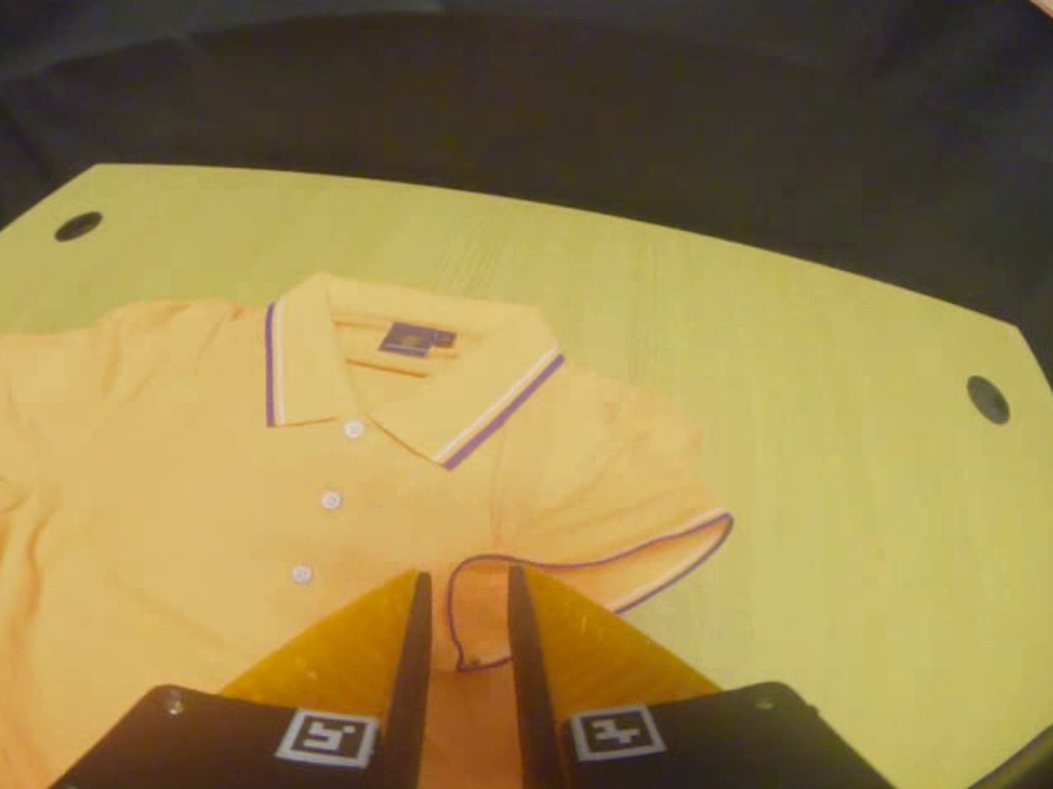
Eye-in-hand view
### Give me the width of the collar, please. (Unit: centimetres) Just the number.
15.2

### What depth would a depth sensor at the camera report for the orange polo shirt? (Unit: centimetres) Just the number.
24.4

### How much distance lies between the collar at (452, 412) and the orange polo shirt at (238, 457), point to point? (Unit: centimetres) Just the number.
11.3

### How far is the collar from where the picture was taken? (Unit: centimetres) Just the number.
27.4

